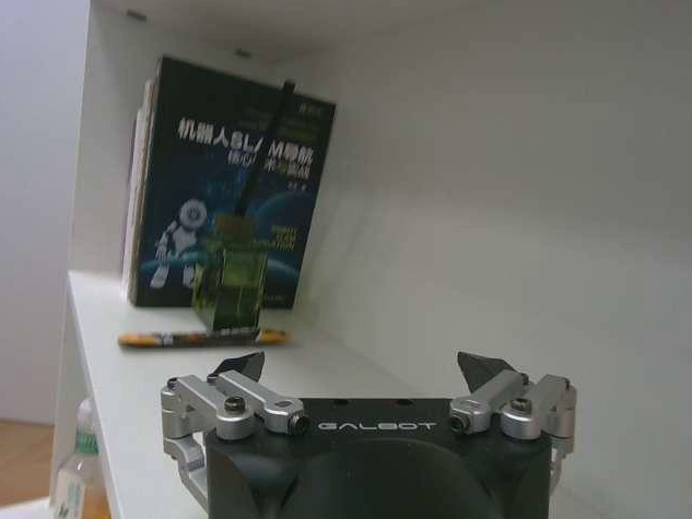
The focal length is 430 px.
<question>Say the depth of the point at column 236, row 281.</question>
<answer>It's 41.1 centimetres away.</answer>
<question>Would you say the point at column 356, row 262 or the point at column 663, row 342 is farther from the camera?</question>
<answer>The point at column 356, row 262 is further.</answer>
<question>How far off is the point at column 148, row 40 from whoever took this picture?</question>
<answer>The point at column 148, row 40 sits about 54.2 centimetres away.</answer>
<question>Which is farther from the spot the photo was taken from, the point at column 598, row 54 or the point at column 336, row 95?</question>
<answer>The more distant is the point at column 336, row 95.</answer>
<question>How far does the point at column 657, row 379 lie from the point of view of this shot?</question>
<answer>Maybe 23.0 centimetres.</answer>
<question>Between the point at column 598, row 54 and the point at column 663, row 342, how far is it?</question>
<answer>That's roughly 17.5 centimetres.</answer>
